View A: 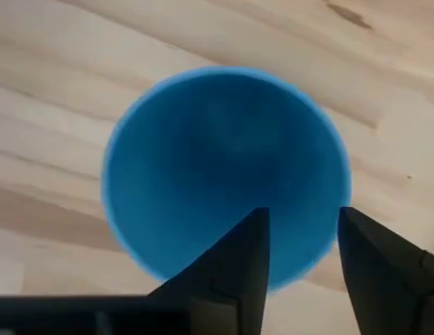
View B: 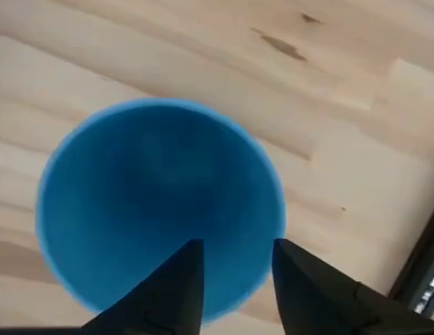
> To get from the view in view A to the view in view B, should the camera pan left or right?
right
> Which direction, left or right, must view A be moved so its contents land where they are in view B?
left
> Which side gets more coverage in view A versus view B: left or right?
left
